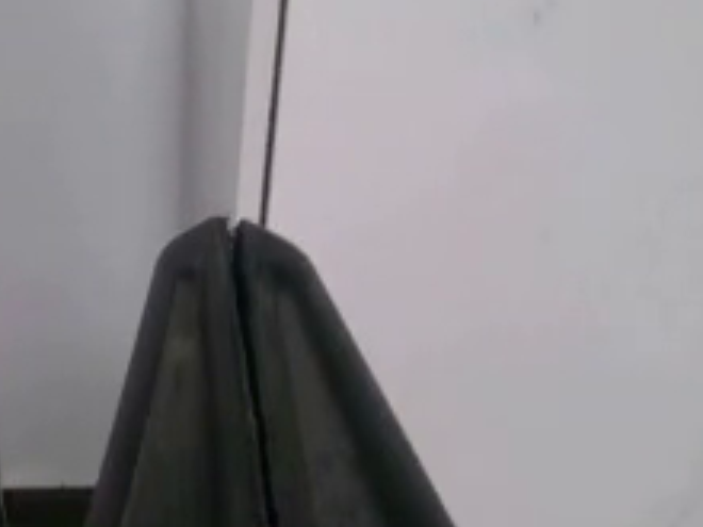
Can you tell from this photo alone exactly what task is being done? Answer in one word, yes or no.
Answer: No
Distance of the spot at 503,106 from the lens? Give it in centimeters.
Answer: 30.0 centimeters
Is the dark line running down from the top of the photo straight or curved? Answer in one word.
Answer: Straight
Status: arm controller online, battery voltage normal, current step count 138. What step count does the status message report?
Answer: The status message reports a step count of 138.
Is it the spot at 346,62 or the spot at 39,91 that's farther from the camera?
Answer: The spot at 39,91
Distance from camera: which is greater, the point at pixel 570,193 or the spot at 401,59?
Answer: The point at pixel 570,193
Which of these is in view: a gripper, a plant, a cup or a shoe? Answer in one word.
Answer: Gripper
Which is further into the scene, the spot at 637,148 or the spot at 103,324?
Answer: The spot at 103,324
